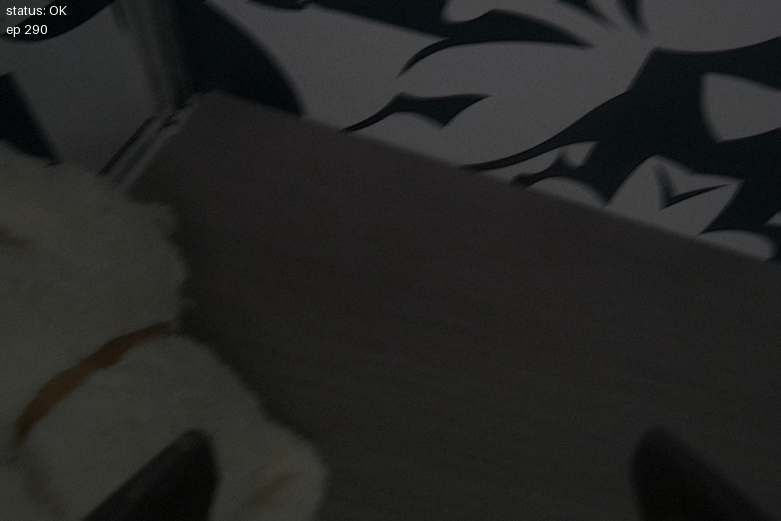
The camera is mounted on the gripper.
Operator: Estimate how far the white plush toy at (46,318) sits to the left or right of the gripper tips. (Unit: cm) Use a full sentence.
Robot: The side-to-side move that centers the gripper on the white plush toy at (46,318) is 18.8 cm left.
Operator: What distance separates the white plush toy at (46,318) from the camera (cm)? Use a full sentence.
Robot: The white plush toy at (46,318) lies at roughly 22.6 cm from the camera.
